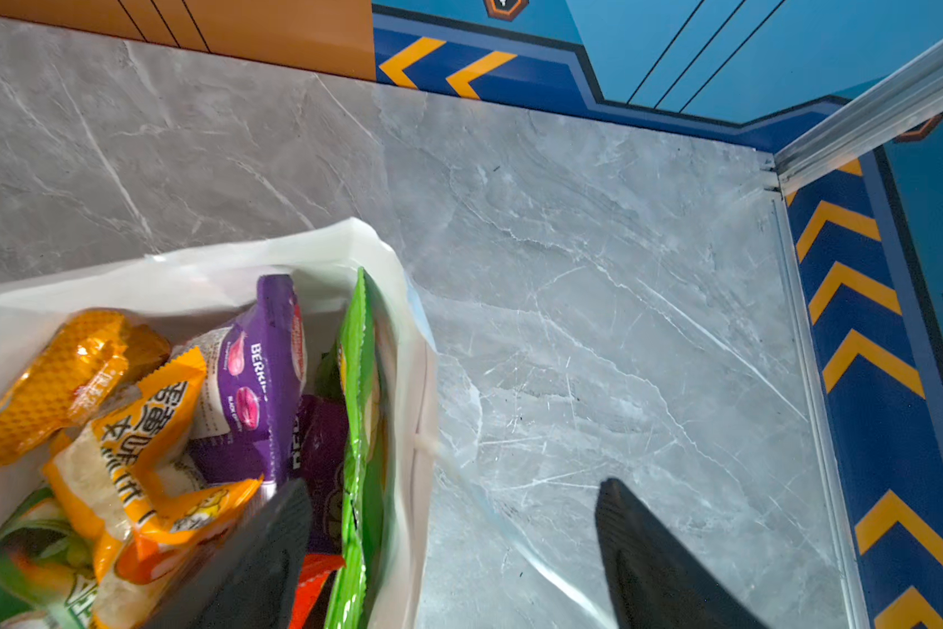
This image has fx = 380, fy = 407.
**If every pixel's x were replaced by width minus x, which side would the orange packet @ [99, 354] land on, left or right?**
right

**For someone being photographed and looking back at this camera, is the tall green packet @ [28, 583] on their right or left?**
right

